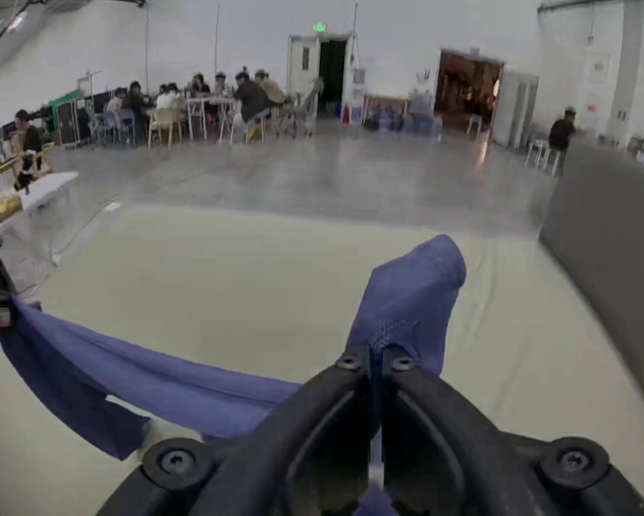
Prompt: Give me the range from the camera to the spot at (x=503, y=70). Measure in cm.
Response: 450 cm.

Prompt: Find the depth of the spot at (x=195, y=307). Measure in cm.
Response: 75 cm.

Prompt: I'd like the distance from the camera to the spot at (x=138, y=295). Measure in cm.
Response: 78 cm.

Prompt: depth from camera for the spot at (x=373, y=103)
Measure in cm.
Response: 557 cm.

Prompt: farther from camera: the spot at (x=195, y=102) or the spot at (x=412, y=164)?
Response: The spot at (x=195, y=102).

